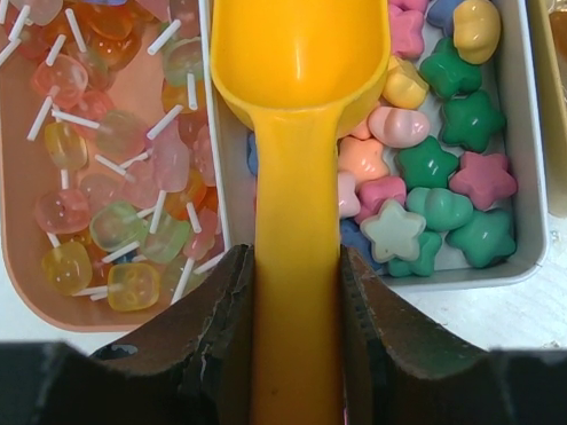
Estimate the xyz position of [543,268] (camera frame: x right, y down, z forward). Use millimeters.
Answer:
(102, 22, 191)

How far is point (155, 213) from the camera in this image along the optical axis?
213 millimetres

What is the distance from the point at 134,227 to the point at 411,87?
0.431 ft

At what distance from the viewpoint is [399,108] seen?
0.188 metres

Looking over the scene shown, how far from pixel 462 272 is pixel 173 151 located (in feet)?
0.397

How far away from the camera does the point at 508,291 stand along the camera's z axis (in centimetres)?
19.4

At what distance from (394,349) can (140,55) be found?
0.200m

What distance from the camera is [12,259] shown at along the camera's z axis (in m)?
0.208

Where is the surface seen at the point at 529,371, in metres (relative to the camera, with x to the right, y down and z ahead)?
(0.017, 0.011, 0.033)

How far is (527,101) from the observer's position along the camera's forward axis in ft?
0.492

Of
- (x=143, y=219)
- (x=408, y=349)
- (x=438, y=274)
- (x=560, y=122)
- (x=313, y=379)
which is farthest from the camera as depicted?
(x=143, y=219)

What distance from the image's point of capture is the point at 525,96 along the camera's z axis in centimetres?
15.4

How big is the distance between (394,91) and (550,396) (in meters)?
0.165

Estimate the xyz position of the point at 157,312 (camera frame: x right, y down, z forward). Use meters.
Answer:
(-0.052, 0.041, 0.209)

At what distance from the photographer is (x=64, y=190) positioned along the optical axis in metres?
0.226

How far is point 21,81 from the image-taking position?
0.213 meters

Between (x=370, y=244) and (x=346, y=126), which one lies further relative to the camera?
(x=370, y=244)

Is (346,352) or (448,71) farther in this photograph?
(448,71)

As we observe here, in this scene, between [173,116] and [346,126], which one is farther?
[173,116]

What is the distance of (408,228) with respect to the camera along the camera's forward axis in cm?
17.9

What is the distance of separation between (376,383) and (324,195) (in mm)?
64

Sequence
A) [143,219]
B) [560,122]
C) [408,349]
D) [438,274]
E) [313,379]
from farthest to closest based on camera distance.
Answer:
[143,219] → [438,274] → [560,122] → [313,379] → [408,349]

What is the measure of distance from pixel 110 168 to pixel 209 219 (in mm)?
61
